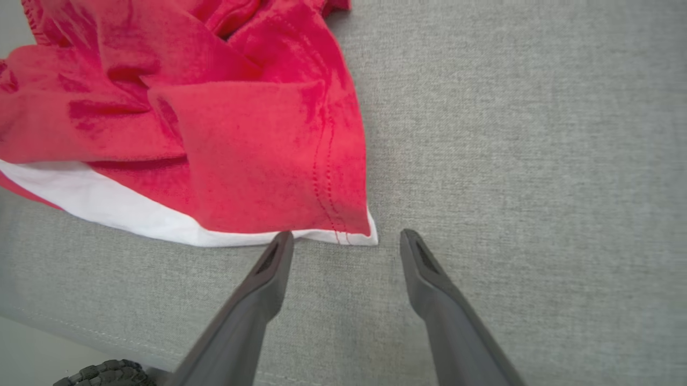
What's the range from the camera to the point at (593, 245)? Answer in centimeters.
10.9cm.
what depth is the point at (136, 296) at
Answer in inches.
6.6in.
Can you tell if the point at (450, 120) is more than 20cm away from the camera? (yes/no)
No.
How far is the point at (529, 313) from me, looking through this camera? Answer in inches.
4.3in.
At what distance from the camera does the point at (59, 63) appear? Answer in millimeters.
182mm.
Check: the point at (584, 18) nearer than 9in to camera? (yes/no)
Yes.
